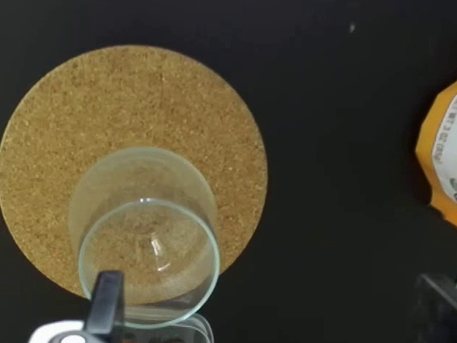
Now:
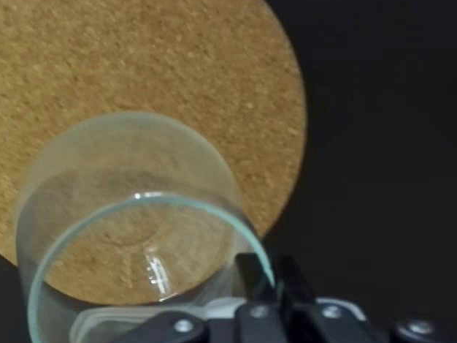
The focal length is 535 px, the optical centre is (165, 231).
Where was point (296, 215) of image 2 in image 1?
[257, 245]
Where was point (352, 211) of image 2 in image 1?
[295, 244]
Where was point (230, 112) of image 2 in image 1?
[216, 172]
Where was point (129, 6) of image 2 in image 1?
[152, 98]
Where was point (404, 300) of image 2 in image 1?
[328, 308]
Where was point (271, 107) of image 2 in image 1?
[244, 171]
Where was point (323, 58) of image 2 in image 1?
[279, 139]
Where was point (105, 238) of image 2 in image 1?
[123, 258]
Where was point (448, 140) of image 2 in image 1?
[359, 197]
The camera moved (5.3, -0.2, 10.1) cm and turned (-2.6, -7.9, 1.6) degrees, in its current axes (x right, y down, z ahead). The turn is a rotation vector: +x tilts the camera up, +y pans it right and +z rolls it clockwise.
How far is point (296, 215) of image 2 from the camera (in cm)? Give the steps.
Same point in image 1: (257, 245)
Lens distortion: small
With the camera's turn undone = (257, 245) rotated by (2.6, 7.9, -1.6) degrees = (335, 217)
Shift in x = 335 − 296 = 39 px
Pixels from centre = 335 − 165 = 170 px
Depth = (focal length × move right − pixels from centre × move ahead) / shift = (535 × 5.3 − 170 × 10.1) / 39 = (2835.5 − 1717) / 39 = 1118.5 / 39 = 28.7 cm
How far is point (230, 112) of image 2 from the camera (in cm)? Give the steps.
Same point in image 1: (216, 172)
Lens distortion: small
With the camera's turn undone = (216, 172) rotated by (2.6, 7.9, -1.6) degrees = (290, 143)
Shift in x = 290 − 230 = 60 px
Pixels from centre = 290 − 165 = 125 px
Depth = (focal length × move right − pixels from centre × move ahead) / shift = (535 × 5.3 − 125 × 10.1) / 60 = (2835.5 − 1262.5) / 60 = 1573 / 60 = 26.2 cm
